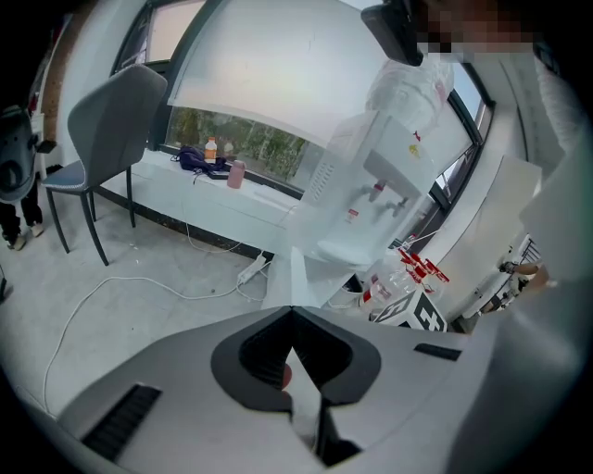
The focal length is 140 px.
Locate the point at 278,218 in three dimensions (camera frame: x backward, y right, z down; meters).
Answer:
(-0.719, -0.090, -0.099)

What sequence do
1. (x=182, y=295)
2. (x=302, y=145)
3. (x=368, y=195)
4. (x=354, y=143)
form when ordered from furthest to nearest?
(x=302, y=145), (x=182, y=295), (x=368, y=195), (x=354, y=143)

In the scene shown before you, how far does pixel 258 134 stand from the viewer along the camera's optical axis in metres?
0.80

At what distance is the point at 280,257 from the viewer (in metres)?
0.66

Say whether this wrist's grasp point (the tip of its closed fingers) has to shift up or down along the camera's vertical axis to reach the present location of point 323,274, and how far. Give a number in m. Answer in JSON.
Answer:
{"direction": "down", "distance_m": 0.131}

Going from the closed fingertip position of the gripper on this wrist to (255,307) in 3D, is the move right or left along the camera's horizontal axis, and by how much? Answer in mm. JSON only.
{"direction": "left", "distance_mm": 199}

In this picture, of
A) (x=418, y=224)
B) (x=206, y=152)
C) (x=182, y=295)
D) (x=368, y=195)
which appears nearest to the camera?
(x=368, y=195)

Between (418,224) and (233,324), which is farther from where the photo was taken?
(418,224)

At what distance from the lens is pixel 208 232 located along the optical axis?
75.0cm

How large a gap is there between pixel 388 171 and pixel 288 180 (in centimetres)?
77.0

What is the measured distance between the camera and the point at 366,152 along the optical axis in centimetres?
27.2

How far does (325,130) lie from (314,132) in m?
0.07

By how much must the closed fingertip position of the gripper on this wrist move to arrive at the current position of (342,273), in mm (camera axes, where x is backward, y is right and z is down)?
(-476, 195, 102)

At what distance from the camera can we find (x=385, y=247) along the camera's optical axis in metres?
0.45

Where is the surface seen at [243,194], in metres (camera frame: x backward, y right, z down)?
(-0.650, -0.258, -0.213)

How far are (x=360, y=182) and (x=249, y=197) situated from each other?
1.685 feet

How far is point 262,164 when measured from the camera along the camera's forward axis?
90.6 cm

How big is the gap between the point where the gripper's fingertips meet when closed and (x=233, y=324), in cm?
6.0

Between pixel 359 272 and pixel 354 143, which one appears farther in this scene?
pixel 359 272

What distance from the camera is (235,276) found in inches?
27.62

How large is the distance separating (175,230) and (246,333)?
1004 millimetres

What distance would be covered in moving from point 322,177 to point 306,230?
188 mm

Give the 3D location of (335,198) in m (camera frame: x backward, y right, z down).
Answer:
(-0.333, 0.099, -0.098)

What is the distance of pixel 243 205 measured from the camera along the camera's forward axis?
2.216 ft

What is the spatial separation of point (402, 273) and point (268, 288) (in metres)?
0.69

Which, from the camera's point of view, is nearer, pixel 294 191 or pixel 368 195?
pixel 368 195

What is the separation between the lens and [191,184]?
0.60 m
